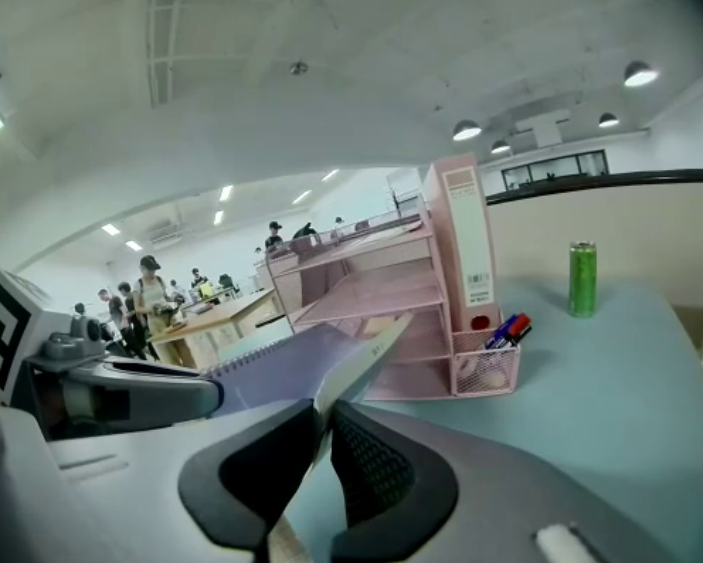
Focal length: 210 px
| the spot at (434, 124) z-depth | 4.21 m |
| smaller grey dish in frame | no |
| the spot at (364, 118) depth value | 3.34 m |
